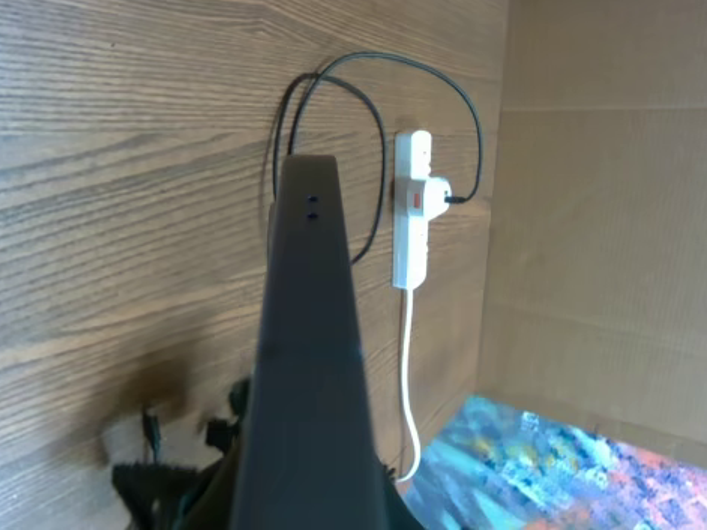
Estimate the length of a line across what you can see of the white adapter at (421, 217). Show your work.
Actual size ≈ 20.2 cm
Opposite edges: (420, 283), (424, 131)
Apparent size = √((424 - 420)² + (283 - 131)²) = 152 px
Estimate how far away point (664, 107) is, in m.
0.758
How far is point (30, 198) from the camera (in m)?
0.281
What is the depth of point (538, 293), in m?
0.929
